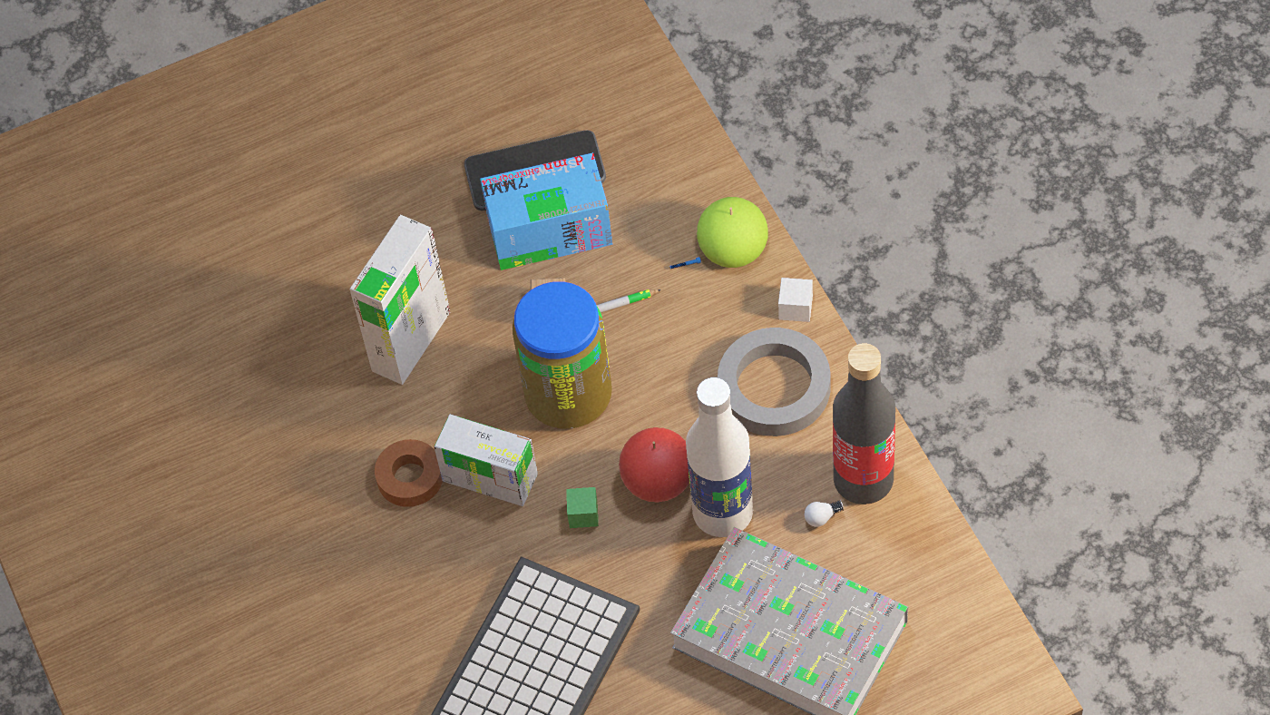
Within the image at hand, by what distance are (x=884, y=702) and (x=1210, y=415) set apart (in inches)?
46.49

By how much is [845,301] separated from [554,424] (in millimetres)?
1067

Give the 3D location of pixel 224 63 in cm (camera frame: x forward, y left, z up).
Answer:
(322.9, 45.2, 32.4)

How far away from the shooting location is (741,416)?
2930 mm

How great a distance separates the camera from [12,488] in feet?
9.730

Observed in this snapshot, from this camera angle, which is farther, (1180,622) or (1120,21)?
(1120,21)

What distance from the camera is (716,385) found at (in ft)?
8.884

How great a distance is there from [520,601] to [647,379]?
0.926 feet

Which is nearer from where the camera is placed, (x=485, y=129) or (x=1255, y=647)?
(x=485, y=129)

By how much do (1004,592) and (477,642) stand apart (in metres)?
0.511

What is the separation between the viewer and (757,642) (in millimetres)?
2787

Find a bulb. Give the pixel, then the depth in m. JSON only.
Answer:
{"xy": [821, 512], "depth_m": 2.868}

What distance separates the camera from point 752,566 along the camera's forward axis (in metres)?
2.829

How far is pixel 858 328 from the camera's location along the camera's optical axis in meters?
3.919

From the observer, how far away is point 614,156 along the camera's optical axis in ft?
10.272

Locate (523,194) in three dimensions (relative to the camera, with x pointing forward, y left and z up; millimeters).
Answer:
(3022, 114, 168)

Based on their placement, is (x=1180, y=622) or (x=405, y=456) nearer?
(x=405, y=456)

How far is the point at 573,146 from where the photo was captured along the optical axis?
3131 mm
